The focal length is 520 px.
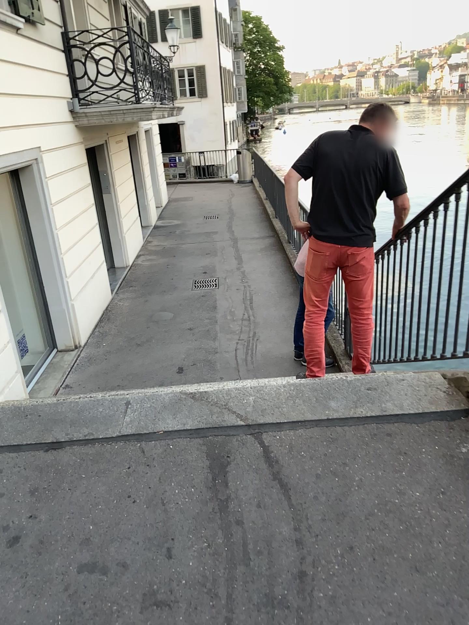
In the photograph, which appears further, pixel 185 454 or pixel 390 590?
pixel 185 454

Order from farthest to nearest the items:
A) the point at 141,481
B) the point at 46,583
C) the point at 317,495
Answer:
1. the point at 141,481
2. the point at 317,495
3. the point at 46,583

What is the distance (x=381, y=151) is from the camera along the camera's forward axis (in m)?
2.94

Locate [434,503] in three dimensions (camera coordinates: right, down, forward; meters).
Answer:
(0.68, 0.65, 1.77)

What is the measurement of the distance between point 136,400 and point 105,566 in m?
0.97

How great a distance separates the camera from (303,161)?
306cm

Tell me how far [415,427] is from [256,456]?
672mm

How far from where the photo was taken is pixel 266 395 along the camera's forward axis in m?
2.41

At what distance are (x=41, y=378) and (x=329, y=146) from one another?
349 cm

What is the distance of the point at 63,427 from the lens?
232cm

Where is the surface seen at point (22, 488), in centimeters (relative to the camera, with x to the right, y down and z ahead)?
(-81, 68, 198)

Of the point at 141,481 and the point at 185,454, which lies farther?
the point at 185,454

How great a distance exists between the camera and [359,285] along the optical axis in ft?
10.4

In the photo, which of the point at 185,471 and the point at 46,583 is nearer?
the point at 46,583

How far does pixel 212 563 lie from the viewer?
1.60 m

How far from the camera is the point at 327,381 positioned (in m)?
2.46

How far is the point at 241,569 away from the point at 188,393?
110 cm

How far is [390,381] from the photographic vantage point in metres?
2.46

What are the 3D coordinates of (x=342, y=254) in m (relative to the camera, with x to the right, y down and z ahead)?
(0.63, -0.34, 3.09)

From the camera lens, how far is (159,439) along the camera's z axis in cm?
220

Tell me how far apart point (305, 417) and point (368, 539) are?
2.23ft

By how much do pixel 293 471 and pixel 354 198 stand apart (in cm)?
167

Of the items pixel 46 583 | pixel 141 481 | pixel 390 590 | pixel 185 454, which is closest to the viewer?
pixel 390 590
